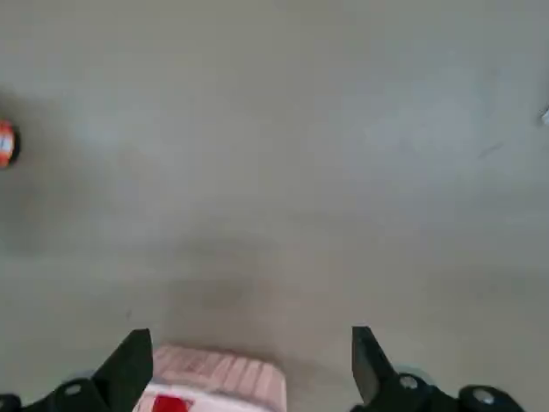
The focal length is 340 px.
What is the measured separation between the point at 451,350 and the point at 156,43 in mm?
688

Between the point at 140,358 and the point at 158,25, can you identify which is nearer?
the point at 140,358

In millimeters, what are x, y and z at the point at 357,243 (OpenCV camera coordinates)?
(133, 60, 541)

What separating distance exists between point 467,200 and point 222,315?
17.09 inches

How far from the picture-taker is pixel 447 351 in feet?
1.769

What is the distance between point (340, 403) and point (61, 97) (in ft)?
2.301

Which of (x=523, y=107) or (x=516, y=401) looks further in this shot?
(x=516, y=401)

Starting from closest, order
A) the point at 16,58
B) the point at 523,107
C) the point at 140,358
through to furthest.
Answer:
the point at 140,358 → the point at 523,107 → the point at 16,58

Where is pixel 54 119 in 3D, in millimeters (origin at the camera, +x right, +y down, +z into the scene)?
(-379, -150, 581)

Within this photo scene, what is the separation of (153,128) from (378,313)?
18.73 inches

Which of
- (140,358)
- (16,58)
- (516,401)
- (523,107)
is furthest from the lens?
(16,58)

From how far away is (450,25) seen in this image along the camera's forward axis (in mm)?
504

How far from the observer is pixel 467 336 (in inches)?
21.02

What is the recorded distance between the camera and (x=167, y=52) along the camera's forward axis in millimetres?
551

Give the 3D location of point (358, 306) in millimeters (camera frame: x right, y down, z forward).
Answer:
(136, 162, 548)

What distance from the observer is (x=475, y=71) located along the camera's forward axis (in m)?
0.505

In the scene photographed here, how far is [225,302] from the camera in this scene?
1.875 feet

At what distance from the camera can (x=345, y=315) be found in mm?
551

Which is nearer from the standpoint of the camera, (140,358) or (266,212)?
(140,358)

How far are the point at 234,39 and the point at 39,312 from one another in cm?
59.0

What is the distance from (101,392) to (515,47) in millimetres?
635

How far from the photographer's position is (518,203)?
0.512 metres

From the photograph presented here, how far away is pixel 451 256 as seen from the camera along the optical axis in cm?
52.8
